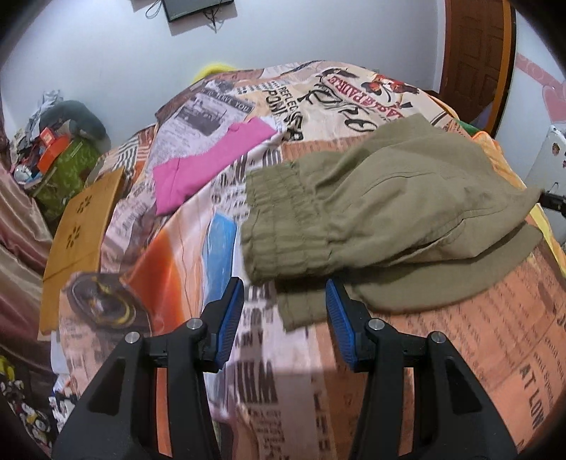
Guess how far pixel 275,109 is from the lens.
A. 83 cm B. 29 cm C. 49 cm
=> C
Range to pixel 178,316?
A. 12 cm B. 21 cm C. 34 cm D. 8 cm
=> B
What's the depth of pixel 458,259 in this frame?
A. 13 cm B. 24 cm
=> A
